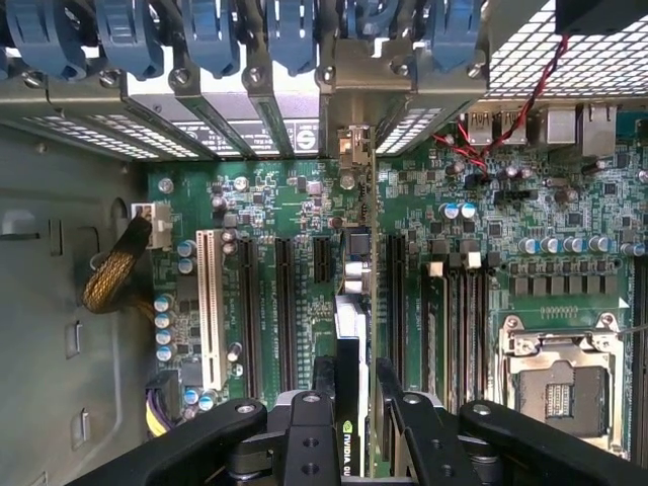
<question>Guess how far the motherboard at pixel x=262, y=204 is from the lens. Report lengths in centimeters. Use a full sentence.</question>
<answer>The motherboard at pixel x=262, y=204 sits 21.9 cm from the camera.</answer>
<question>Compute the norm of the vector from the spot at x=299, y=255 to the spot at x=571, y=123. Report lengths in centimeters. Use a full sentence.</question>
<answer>The spot at x=299, y=255 and the spot at x=571, y=123 sit about 15.2 cm from each other.</answer>
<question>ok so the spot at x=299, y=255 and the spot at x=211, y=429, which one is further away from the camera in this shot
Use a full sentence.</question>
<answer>Ranking the spot at x=299, y=255 and the spot at x=211, y=429 by depth, the farther comes out as the spot at x=299, y=255.</answer>
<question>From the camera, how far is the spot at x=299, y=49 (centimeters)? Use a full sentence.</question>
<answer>Seen from the camera, the spot at x=299, y=49 lies at a depth of 10.0 cm.</answer>
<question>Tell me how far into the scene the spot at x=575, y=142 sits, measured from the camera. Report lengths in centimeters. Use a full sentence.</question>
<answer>The depth of the spot at x=575, y=142 is 19.7 cm.</answer>
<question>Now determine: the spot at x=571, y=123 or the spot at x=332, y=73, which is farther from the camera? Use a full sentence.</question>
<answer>Checking the spot at x=571, y=123 against the spot at x=332, y=73, the farther from the camera turns out to be the spot at x=571, y=123.</answer>
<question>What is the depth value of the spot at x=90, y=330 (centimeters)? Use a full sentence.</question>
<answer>The spot at x=90, y=330 has a depth from the camera of 17.5 cm.</answer>
